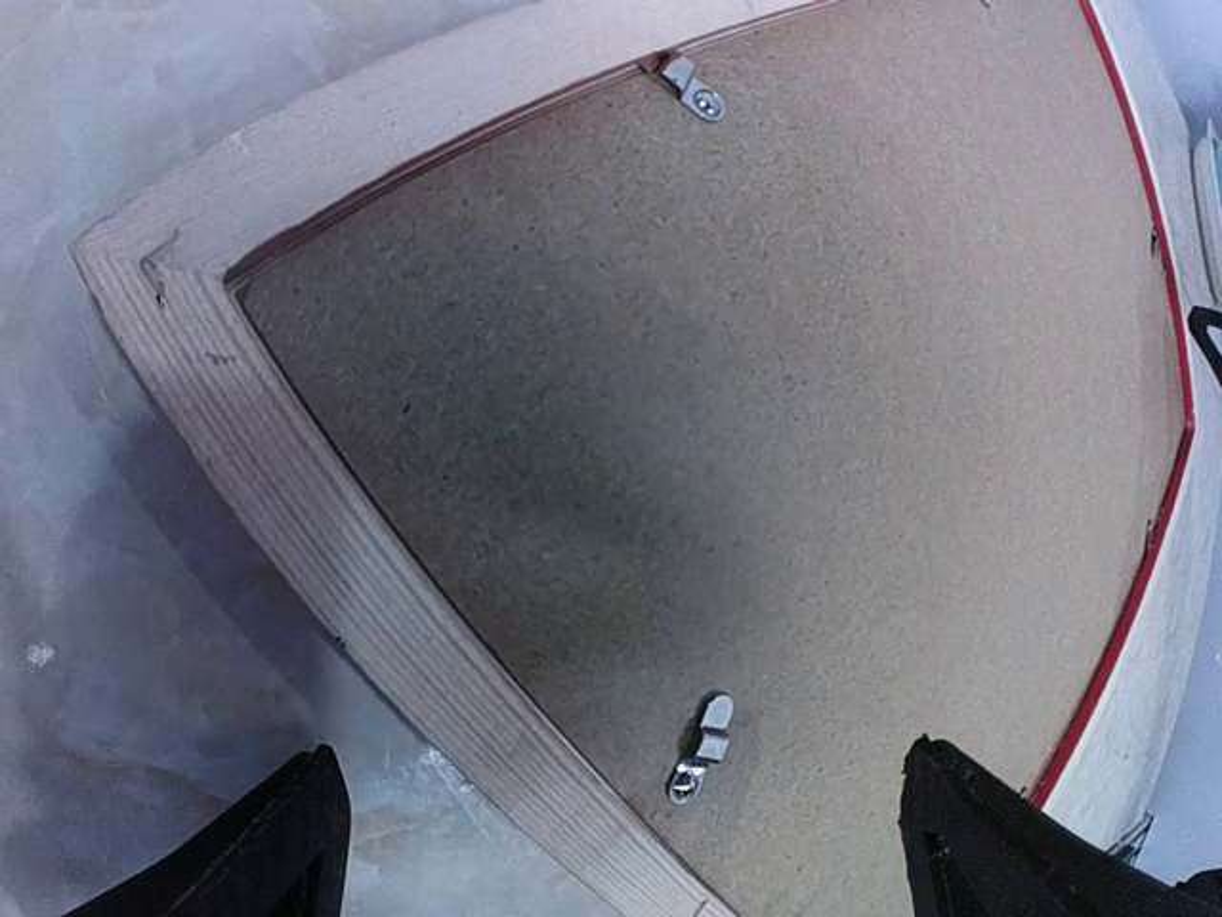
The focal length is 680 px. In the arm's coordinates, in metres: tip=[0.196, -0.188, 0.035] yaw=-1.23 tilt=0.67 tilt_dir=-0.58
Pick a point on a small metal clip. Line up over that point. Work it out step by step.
Small metal clip: at (684, 782)
Spot straight below the gripper: (556, 741)
Gap right in the picture ≈ 0.025 m
Gap up in the picture ≈ -0.014 m
Picture right, in the arm's axes = (cos(yaw), sin(yaw)) = (cos(-1.23), sin(-1.23)) = (0.334, -0.942)
Picture up, in the arm's axes = (-sin(yaw), cos(yaw)) = (0.942, 0.334)
Move = gap right · picture right + gap up · picture up = 0.025 · (0.334, -0.942) + (-0.014) · (0.942, 0.334) = (-0.005, -0.028) m
Target = tip + move = (0.196, -0.188) + (-0.005, -0.028) = (0.191, -0.216) m
Distance to move = √((-0.005)² + (-0.028)²) = 0.028 m
Lined up to begin with (within 0.02 m)? 0.028 ≥ 0.02, so no
